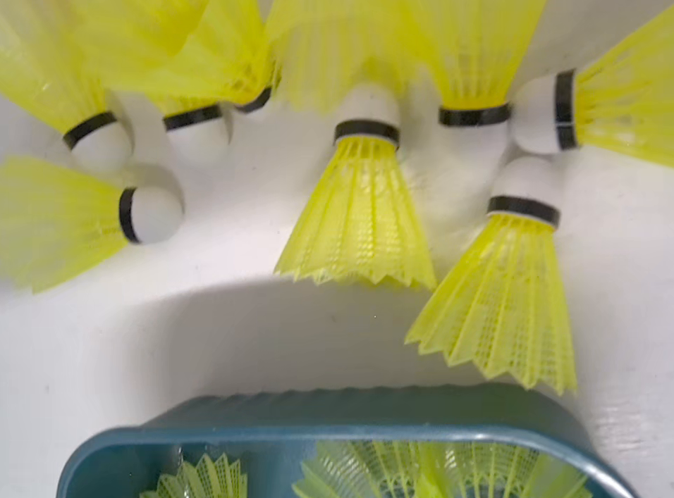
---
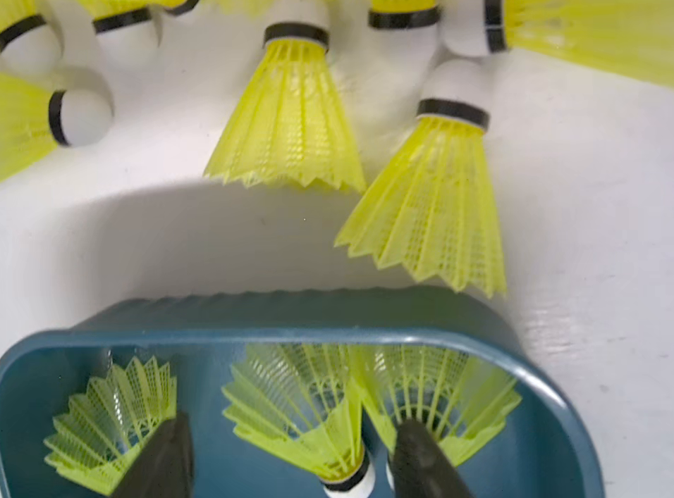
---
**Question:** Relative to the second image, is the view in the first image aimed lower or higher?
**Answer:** higher

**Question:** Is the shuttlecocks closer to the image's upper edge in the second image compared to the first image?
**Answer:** yes

